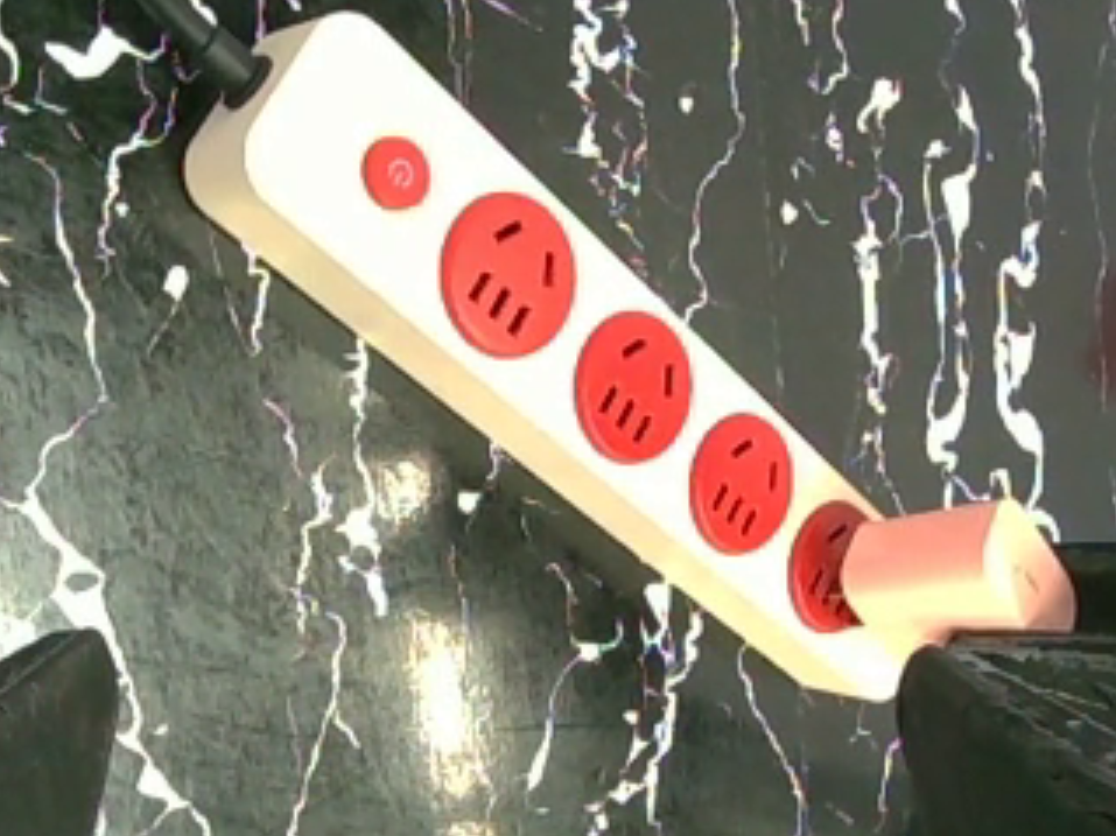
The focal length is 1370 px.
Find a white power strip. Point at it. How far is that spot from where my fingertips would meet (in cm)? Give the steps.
Where the fingertips would meet: at (508, 676), depth ≈ 14.9 cm
White power strip: at (355, 173), depth ≈ 27.9 cm
Ahead = object depth − fingertip depth = 27.9 − 14.9 = 13.0 cm
Right of the fingertips ≈ -3.3 cm
Down from the fingertips ≈ -8.6 cm
Distance = √(ahead² + right² + down²) = √(13.0² + (-3.3)² + (-8.6)²) = 15.9 cm
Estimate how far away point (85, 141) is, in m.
0.275
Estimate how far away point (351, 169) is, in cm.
27.9
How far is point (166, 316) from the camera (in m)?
0.289
